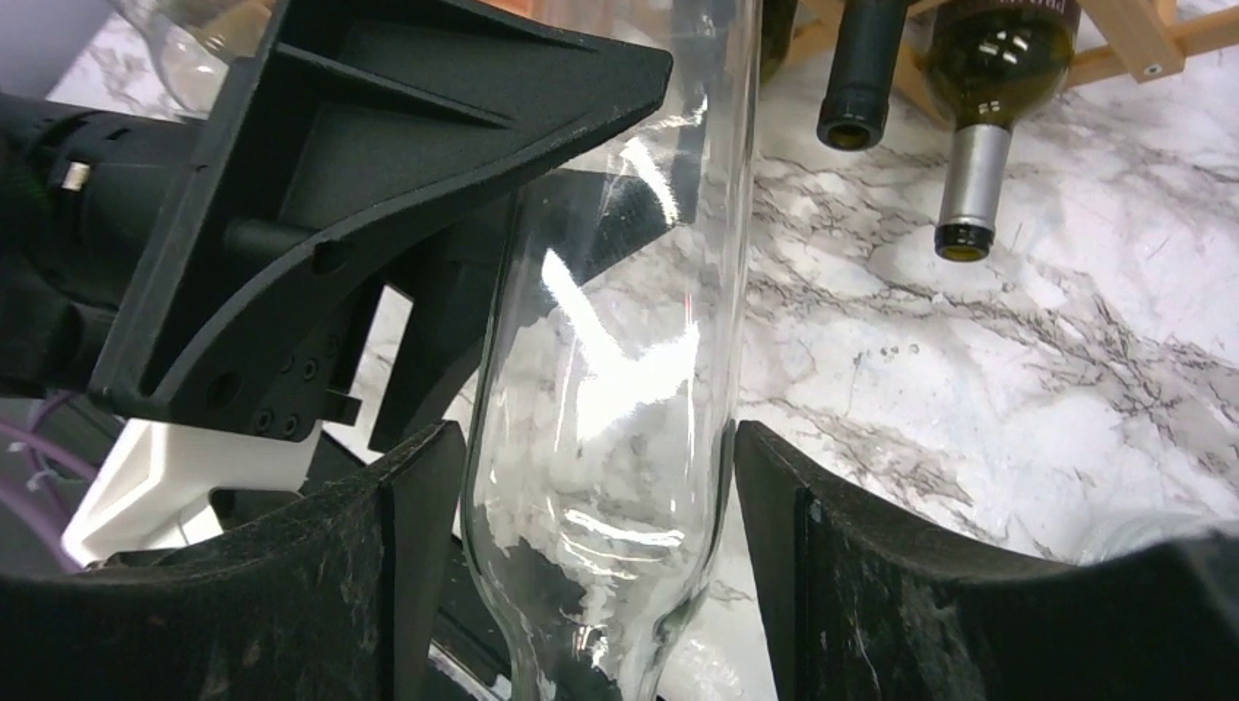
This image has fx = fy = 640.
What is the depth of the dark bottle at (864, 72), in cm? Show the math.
Actual span ≈ 2.6 cm
Opposite edges: (833, 67), (892, 78)
Apparent span = √((892 - 833)² + (78 - 67)²) = 60 px
Depth = focal length × actual span / apparent span = 640 × 2.6 / 60 = 27.7 cm
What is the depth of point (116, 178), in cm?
15.3
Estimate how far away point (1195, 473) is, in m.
0.371
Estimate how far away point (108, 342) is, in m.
0.117
